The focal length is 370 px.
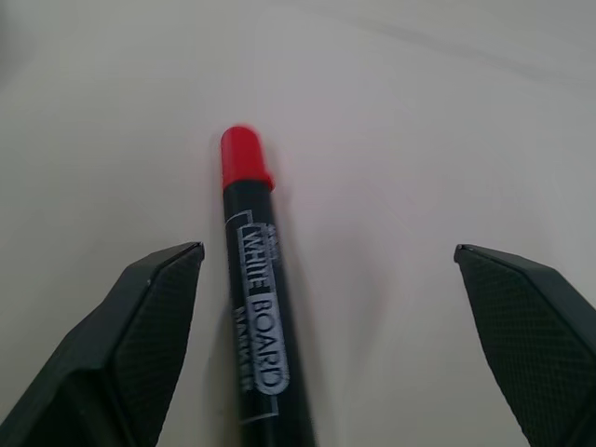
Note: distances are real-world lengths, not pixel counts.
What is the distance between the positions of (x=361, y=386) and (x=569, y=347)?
0.057m

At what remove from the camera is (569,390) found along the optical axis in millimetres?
61

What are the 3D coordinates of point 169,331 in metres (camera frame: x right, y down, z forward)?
(-0.025, 0.022, 0.074)

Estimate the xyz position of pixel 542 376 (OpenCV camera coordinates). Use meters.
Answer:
(0.045, 0.028, 0.066)

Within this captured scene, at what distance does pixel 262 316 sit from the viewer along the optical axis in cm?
10.0

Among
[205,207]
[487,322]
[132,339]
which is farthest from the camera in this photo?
[205,207]

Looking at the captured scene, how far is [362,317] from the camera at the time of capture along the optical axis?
11.5 centimetres

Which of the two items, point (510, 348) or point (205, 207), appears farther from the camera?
point (205, 207)

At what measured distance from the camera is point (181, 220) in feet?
0.407

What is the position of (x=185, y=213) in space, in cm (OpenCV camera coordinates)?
(-3.7, -0.3, 12.5)

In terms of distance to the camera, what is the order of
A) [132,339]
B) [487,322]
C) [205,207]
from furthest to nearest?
[205,207] → [487,322] → [132,339]

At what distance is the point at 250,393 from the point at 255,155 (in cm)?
8.0

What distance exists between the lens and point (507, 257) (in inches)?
3.17

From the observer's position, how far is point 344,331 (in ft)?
0.369

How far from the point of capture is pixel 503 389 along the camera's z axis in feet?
0.250

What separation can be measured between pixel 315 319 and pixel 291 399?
0.028 meters

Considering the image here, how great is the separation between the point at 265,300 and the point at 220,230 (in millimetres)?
35

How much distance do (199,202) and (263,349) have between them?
0.058m

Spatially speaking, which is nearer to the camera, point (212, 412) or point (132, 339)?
point (132, 339)

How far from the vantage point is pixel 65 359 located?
56mm

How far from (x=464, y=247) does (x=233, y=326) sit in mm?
65

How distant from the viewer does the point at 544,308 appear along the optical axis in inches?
2.57
